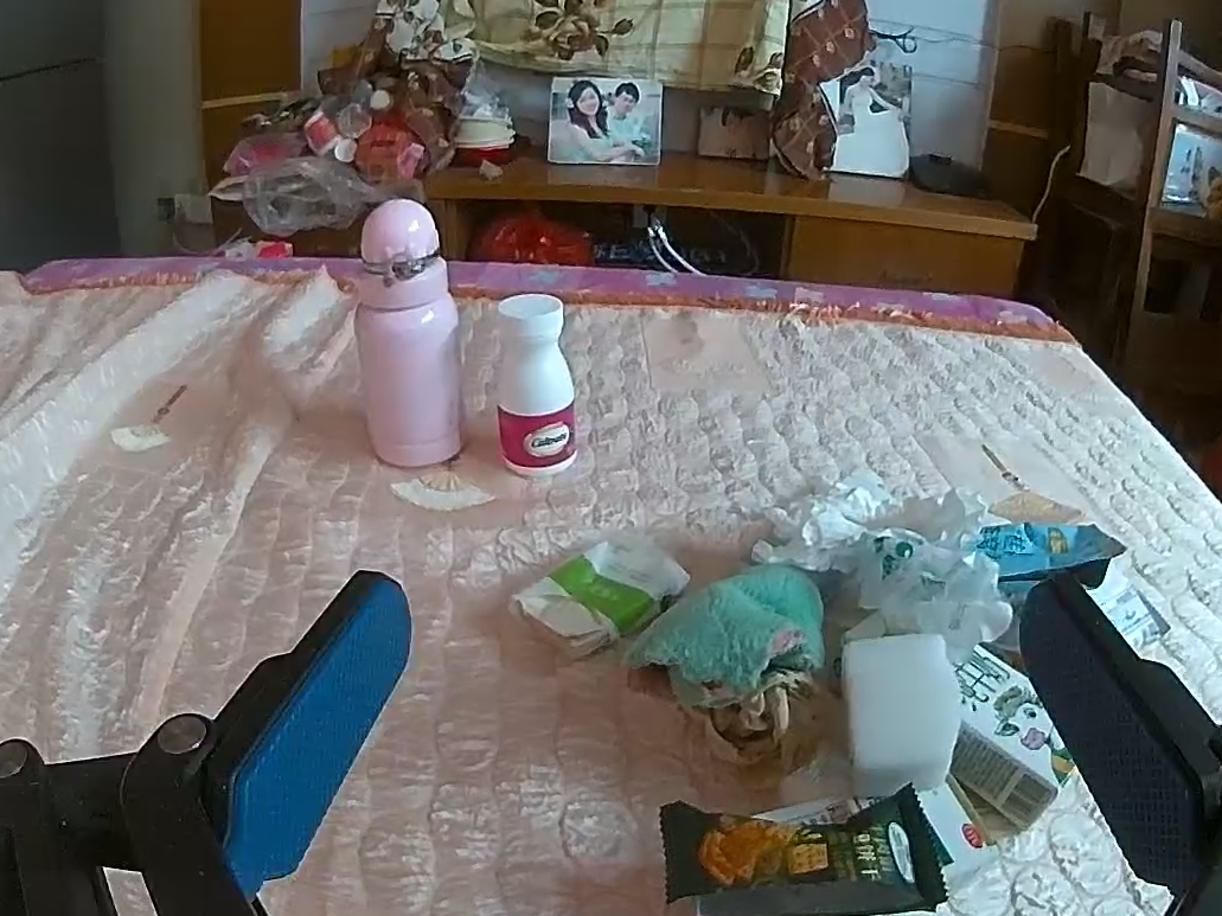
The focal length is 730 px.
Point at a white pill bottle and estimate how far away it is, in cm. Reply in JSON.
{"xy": [533, 388], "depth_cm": 42.8}
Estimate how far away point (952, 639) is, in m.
0.276
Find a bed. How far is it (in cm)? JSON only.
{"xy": [134, 512], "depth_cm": 35.7}
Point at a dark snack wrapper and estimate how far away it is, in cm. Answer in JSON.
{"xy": [798, 856], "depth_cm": 19.0}
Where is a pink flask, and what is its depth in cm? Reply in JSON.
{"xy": [407, 334], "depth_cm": 40.6}
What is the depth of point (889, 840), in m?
0.198
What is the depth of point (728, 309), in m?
0.732
